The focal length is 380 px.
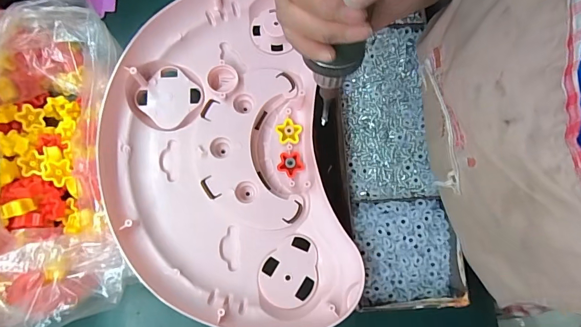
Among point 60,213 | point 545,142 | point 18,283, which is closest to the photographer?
point 545,142

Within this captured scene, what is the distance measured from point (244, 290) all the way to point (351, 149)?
168 mm

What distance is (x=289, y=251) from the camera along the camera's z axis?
35.2cm

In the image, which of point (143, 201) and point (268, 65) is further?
point (268, 65)

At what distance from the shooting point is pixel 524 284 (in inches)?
10.81

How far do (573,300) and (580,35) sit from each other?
0.516ft

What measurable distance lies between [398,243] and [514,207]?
14.5 cm

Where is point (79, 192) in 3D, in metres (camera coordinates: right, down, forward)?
(-0.208, 0.029, 0.369)

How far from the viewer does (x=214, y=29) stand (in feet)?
1.294

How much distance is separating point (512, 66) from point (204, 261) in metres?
0.288

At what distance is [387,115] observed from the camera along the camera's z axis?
38.4cm

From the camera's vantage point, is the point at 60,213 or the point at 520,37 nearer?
the point at 520,37

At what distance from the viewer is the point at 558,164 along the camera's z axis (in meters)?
0.190

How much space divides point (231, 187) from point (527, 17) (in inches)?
10.34

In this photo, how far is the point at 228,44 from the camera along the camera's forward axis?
1.297 feet

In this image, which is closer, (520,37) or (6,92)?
(520,37)

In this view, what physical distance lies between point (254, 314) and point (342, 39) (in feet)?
0.788

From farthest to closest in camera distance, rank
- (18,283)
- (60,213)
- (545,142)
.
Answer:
(60,213)
(18,283)
(545,142)

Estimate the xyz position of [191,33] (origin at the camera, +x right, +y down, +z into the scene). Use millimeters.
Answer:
(-102, -135, 389)

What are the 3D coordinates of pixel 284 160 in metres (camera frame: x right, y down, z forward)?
(-0.006, -0.003, 0.381)

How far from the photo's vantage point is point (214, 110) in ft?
1.227

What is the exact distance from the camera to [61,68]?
39.8 cm

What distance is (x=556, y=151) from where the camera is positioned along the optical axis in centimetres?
19.0
